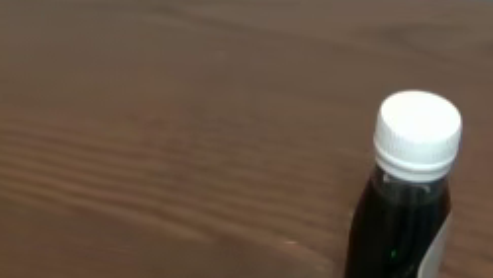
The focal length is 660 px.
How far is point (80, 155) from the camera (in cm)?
38.5
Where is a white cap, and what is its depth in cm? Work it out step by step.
Pixel: (418, 120)
Opposite edges: (409, 179), (425, 91)
Apparent size = sqrt((425 - 409)^2 + (179 - 91)^2) = 89 px
Real size ≈ 3.3 cm
Distance = focal length * real size / apparent size = 660 * 3.3 / 89 = 24.5 cm
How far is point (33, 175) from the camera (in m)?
0.368
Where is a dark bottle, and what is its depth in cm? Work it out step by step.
Pixel: (404, 203)
Opposite edges: (356, 213), (445, 234)
Apparent size = sqrt((445 - 356)^2 + (234 - 213)^2) = 91 px
Real size ≈ 3.4 cm
Distance = focal length * real size / apparent size = 660 * 3.4 / 91 = 24.7 cm
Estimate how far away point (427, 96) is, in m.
0.242
